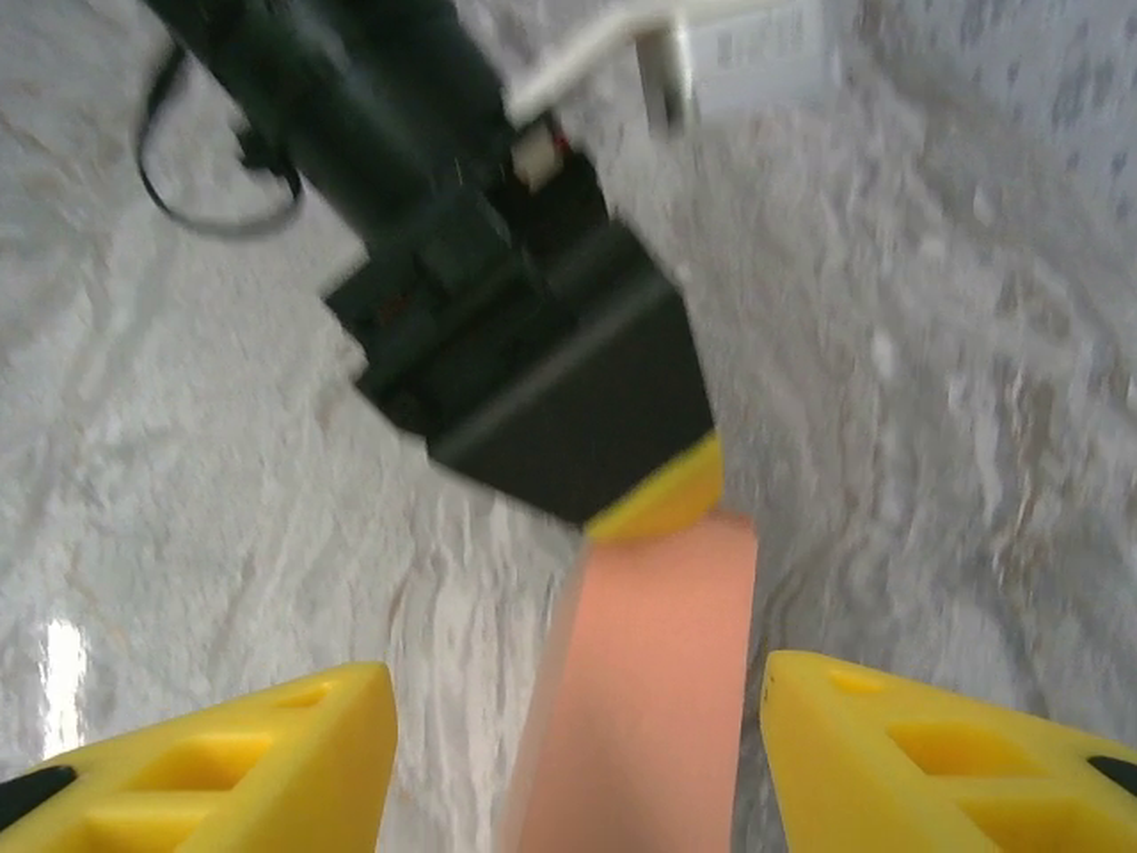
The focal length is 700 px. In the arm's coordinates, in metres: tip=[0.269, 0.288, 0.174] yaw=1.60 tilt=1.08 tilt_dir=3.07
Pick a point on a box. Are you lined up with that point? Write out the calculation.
Box: pixel (649, 693)
Going straight down, the gripper lands at: (529, 773)
Error right in the image ≈ 0.027 m
Error up in the image ≈ 0.017 m
Image right, in the arm's axes = (cos(yaw), sin(yaw)) = (cos(1.60), sin(1.60)) = (-0.029, 1.000)
Image up, in the arm's axes = (-sin(yaw), cos(yaw)) = (-1.000, -0.029)
Move = error right * image right + error up * image up = 0.027 * (-0.029, 1.000) + 0.017 * (-1.000, -0.029) = (-0.018, 0.027) m
Goal = tip + move = (0.269, 0.288) + (-0.018, 0.027) = (0.251, 0.315) m
Distance to move = sqrt((-0.018)^2 + 0.027^2) = 0.032 m
Lined up (within 0.02 m)? 0.032 >= 0.02, so no
